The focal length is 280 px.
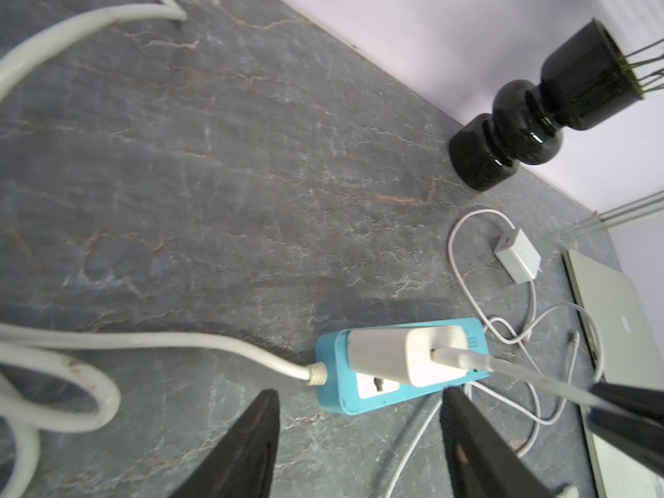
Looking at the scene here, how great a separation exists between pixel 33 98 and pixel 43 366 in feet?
0.496

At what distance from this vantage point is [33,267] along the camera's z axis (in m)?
0.158

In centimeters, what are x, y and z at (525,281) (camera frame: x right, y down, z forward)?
(27.5, 4.4, 37.6)

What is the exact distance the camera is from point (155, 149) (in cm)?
20.4

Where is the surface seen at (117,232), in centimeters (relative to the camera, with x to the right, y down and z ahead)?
(-12.7, -0.9, 17.9)

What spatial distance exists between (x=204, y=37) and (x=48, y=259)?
205mm

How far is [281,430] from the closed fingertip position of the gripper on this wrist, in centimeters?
11.3

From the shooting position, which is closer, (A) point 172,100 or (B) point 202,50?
(A) point 172,100

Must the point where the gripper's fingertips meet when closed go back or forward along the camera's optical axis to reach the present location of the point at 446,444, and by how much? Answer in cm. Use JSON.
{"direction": "back", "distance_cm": 2.3}

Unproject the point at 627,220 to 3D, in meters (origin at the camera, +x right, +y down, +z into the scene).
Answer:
(0.721, -0.066, 0.622)

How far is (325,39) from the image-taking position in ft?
1.096

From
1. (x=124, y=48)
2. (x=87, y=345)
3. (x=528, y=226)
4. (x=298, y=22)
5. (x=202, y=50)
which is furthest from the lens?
(x=528, y=226)

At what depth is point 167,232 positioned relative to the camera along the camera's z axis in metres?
0.191

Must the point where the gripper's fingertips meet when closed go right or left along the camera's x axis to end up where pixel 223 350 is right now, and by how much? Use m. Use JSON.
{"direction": "left", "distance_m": 0.076}

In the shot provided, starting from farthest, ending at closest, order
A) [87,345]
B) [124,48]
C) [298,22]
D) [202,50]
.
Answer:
1. [298,22]
2. [202,50]
3. [124,48]
4. [87,345]

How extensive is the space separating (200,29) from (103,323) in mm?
236

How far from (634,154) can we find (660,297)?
306 mm

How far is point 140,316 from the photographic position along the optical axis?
0.560 feet

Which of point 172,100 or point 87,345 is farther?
point 172,100

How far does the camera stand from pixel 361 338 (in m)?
0.180

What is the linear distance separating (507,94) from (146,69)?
36.4 centimetres

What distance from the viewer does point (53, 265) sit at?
162 mm

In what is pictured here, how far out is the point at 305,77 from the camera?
0.296 meters

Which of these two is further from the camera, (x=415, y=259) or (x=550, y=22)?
(x=550, y=22)

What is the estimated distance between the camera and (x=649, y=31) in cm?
33.8

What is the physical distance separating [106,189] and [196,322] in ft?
0.308

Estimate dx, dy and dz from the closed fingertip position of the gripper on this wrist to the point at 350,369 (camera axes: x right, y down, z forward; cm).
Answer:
(0.5, 2.5, 9.0)
